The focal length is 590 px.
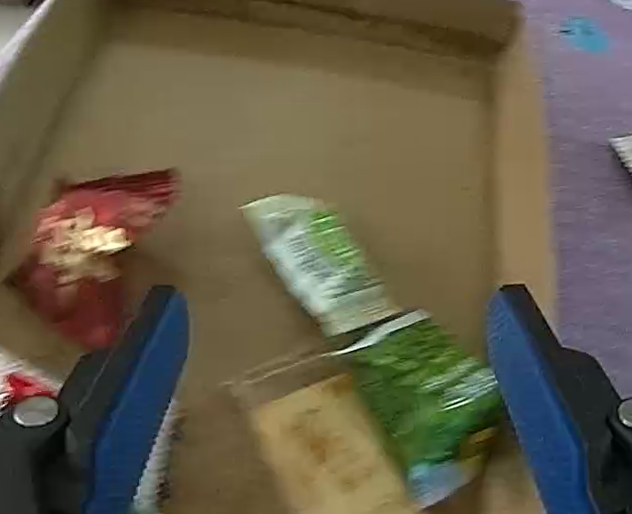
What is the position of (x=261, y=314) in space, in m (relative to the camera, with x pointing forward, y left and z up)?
(0.211, 0.019, -0.021)

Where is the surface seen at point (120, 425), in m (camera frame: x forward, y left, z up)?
(0.081, 0.028, -0.025)

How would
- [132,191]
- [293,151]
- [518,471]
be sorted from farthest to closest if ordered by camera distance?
[293,151] → [132,191] → [518,471]

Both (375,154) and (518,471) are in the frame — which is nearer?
(518,471)

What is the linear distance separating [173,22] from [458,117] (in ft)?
0.470

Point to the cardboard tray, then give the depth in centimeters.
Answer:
[520,92], 23.1 centimeters

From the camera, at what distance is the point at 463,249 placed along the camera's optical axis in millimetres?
225

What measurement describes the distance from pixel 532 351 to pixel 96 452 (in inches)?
2.65

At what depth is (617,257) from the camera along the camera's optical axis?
227 millimetres

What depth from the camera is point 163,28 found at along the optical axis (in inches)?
10.33

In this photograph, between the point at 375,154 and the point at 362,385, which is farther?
the point at 375,154

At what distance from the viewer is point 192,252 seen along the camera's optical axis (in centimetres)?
21.9

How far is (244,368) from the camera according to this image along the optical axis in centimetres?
20.2

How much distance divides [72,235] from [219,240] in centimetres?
5.8

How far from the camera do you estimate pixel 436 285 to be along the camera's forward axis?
0.219 m

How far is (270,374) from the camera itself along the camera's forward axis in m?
0.199

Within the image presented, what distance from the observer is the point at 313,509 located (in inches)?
7.07

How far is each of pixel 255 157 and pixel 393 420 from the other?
4.64 inches
